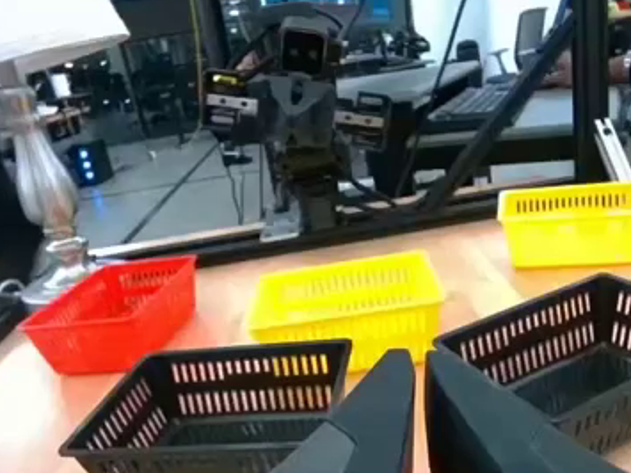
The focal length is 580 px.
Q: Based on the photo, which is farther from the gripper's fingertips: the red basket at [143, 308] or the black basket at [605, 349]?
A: the red basket
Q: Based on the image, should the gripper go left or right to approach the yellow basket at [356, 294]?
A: left
